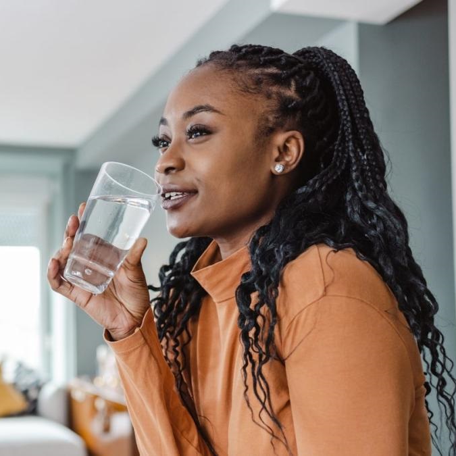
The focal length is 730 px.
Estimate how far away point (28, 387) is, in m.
5.36
